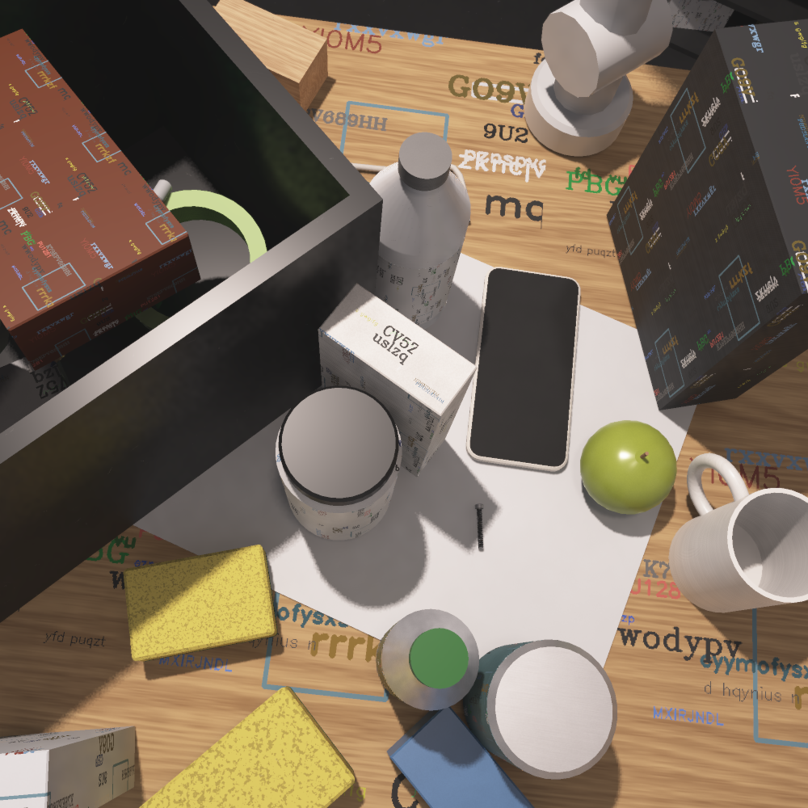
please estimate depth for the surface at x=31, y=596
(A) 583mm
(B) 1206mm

(A)

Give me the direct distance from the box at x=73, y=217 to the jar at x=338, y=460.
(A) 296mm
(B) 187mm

(B)

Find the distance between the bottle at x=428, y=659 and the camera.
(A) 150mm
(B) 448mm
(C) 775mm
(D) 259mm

(B)

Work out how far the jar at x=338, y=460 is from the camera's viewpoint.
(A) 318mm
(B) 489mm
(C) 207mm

(B)

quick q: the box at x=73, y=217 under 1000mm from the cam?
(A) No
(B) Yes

(B)

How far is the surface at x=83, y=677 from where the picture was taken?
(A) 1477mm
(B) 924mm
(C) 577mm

(C)

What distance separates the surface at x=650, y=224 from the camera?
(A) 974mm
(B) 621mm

(B)

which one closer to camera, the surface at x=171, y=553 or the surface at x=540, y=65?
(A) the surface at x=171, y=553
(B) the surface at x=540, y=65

(A)

